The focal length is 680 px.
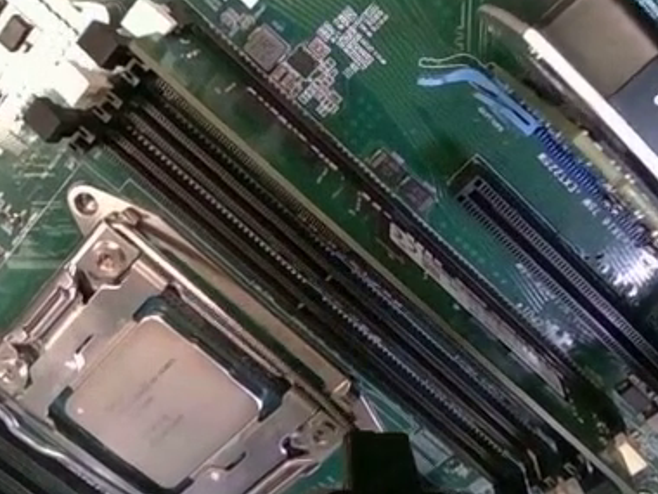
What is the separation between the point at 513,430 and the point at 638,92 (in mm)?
118

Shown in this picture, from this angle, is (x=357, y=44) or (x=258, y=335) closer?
(x=357, y=44)

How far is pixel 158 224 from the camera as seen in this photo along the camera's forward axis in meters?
0.163

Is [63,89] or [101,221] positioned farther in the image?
[101,221]

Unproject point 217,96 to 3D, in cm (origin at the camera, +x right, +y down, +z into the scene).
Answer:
(-2.1, -2.8, 12.7)

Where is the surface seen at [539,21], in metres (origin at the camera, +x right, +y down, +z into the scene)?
(0.024, -0.026, 0.077)

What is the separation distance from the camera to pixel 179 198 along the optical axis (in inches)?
6.11

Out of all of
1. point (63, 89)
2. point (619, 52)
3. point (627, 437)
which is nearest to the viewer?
point (619, 52)

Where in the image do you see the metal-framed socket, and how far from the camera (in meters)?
[32,338], 0.174 meters

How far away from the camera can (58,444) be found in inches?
7.58

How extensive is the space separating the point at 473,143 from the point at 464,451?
0.081 m

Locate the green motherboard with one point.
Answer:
(343, 44)

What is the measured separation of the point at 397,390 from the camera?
0.173 m

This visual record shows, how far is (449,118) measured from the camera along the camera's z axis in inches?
5.85

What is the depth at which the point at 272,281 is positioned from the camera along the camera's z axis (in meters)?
0.163

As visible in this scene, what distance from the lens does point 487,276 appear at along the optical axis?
162mm

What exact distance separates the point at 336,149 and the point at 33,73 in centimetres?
7.1

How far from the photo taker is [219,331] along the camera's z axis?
16.8cm
